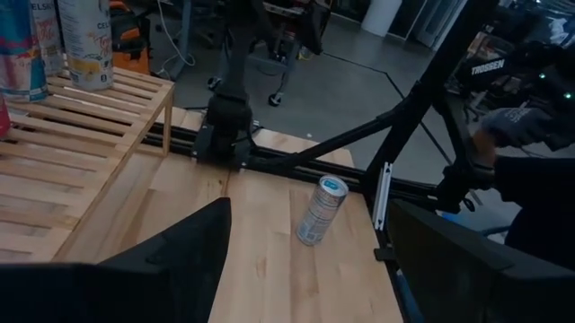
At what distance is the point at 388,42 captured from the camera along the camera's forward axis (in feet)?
20.864

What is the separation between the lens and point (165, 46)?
3.156 m

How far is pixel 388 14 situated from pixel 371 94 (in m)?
2.924

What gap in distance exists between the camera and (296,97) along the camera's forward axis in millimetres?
3156

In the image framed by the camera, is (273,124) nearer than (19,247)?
No

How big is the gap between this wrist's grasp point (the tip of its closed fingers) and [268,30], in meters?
0.328

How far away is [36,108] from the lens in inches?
14.54

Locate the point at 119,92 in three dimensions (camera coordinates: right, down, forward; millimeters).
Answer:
(-266, -112, 453)

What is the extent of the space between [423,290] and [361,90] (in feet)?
13.636

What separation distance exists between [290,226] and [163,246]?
525 mm

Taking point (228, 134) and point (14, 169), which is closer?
point (14, 169)

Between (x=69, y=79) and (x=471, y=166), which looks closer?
(x=69, y=79)

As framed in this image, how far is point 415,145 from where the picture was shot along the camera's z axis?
10.378ft

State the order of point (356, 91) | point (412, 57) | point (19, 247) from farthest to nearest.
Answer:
point (412, 57)
point (356, 91)
point (19, 247)

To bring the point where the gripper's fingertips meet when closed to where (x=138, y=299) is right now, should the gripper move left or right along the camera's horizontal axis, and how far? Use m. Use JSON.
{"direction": "left", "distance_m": 0.036}

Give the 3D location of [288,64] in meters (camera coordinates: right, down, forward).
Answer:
(-0.006, -0.996, 2.890)

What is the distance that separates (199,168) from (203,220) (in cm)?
56.9

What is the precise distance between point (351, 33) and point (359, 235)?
621.9cm

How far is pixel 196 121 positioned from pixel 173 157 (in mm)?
154

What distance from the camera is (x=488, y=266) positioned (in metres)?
0.061

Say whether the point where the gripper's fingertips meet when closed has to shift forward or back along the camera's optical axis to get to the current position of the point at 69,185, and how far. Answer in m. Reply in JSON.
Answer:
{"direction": "forward", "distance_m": 0.192}

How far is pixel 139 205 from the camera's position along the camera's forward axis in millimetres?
506

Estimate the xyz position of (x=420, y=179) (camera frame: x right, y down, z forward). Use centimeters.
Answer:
(118.0, 14.2, 262.0)

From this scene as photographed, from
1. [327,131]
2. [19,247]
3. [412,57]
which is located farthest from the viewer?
[412,57]

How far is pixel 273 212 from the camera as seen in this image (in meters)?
0.595

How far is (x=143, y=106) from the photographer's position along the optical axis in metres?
0.450

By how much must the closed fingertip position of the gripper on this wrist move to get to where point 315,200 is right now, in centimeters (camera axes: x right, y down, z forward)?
(3.5, 4.4, 39.2)
